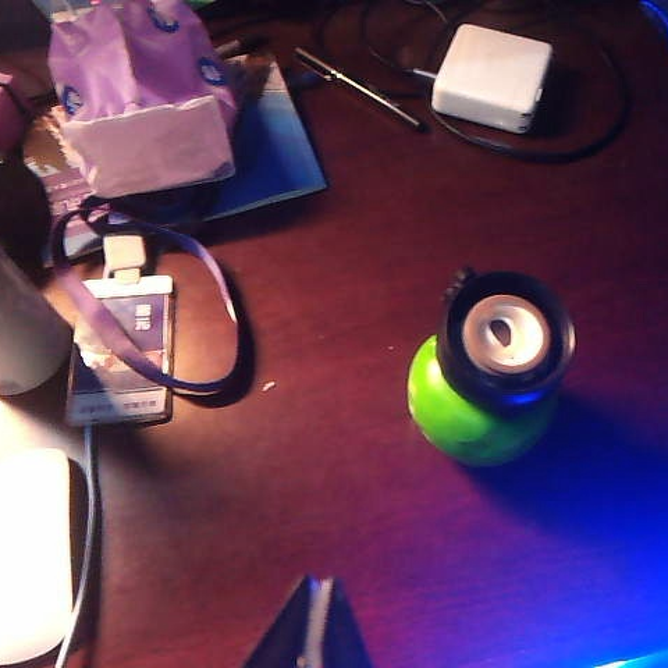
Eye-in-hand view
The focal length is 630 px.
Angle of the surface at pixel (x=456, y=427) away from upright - 27 degrees
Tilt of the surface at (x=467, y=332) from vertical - 72 degrees
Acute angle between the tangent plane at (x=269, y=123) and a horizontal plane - 8 degrees
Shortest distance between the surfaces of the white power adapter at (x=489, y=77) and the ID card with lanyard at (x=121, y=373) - 21cm
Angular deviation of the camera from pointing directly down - 29 degrees
